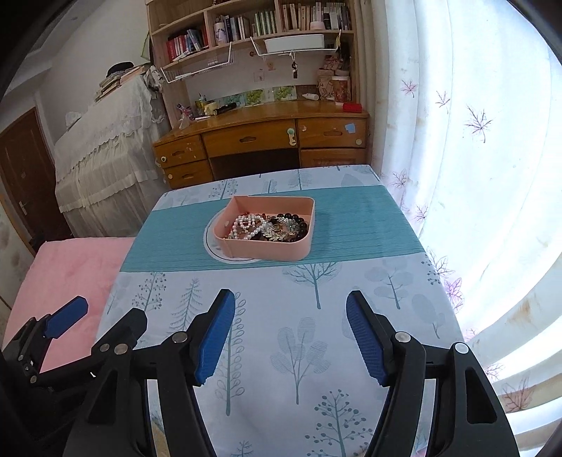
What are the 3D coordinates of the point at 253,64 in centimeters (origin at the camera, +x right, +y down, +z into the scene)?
(-25.0, -120.5, 108.3)

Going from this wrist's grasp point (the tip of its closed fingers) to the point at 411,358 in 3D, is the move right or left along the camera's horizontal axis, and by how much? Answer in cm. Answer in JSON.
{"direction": "right", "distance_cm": 4.3}

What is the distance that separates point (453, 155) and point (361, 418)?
485 millimetres

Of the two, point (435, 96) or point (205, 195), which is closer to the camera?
point (435, 96)

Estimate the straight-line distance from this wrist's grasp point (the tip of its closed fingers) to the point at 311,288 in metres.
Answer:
0.21

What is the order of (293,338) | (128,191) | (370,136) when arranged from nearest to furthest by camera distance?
(293,338), (370,136), (128,191)

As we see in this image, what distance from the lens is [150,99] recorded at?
0.91 meters

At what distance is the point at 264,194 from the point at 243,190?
72 mm

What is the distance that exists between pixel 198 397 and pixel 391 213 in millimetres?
495

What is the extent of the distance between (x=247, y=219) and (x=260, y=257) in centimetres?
8.7

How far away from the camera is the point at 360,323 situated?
9.5cm

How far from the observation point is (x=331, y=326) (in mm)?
284

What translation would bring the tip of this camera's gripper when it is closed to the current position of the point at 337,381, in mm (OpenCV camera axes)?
(58, 140, 98)

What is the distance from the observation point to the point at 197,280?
1.205 feet

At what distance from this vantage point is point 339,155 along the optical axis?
101.7cm

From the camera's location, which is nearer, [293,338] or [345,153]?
[293,338]

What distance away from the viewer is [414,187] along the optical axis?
0.56 meters

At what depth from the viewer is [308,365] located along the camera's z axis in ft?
0.82

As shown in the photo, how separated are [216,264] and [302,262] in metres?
0.16

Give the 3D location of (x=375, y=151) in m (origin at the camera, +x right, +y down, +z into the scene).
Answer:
(0.373, -0.400, 0.842)

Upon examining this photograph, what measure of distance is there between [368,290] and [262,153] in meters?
0.95

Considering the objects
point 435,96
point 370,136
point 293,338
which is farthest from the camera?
point 370,136

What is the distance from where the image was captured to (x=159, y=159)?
1057 mm

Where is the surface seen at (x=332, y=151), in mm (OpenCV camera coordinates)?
(209, -454, 1007)

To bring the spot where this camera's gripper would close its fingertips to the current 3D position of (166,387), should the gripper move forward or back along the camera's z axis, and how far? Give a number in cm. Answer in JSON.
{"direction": "back", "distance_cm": 8.0}

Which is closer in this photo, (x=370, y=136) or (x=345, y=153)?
(x=370, y=136)

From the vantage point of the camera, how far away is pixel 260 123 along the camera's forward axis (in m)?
0.92
